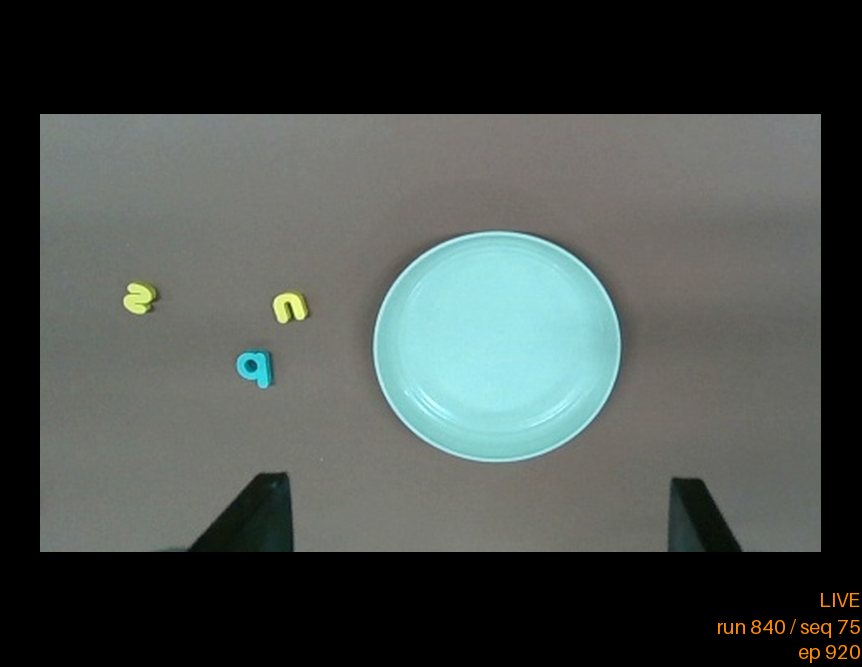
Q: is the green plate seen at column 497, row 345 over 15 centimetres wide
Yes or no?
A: yes
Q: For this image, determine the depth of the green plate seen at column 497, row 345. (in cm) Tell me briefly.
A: It's roughly 54.3 centimetres from the lens.
